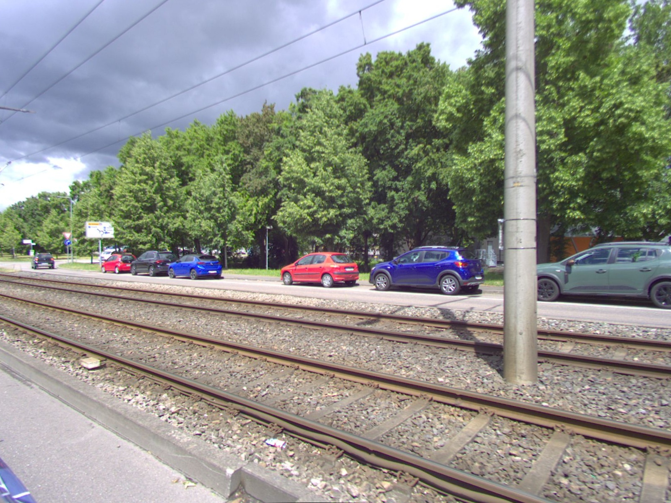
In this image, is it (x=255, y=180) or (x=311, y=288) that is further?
(x=255, y=180)

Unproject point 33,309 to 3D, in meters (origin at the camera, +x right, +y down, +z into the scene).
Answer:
(-9.32, 1.74, 12.53)

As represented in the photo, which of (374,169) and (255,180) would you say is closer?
(374,169)

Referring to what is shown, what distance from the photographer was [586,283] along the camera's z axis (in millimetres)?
11215

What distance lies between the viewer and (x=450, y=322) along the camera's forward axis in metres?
8.09

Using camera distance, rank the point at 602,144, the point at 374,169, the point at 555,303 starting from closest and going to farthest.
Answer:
the point at 555,303 < the point at 602,144 < the point at 374,169

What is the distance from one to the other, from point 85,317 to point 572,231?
48.4 ft

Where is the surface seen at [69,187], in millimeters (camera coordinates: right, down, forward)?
(-37504, -8750, 57555)

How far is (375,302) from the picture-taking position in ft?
39.5

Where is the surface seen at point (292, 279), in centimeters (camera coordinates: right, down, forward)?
(-191, 119, 1831)

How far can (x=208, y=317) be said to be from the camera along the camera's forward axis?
10263 millimetres

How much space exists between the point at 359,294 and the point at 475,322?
6673 millimetres

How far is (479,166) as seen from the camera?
1489 cm

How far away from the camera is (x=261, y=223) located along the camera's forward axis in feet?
129

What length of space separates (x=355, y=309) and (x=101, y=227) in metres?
34.2

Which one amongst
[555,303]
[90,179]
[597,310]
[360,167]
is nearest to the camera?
[597,310]

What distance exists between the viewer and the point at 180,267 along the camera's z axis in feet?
79.5

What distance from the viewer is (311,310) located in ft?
34.1

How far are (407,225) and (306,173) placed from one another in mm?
8407

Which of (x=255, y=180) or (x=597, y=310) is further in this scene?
(x=255, y=180)

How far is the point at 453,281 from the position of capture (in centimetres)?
1353

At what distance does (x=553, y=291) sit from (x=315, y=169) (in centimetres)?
1270

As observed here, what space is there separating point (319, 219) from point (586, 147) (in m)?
11.9
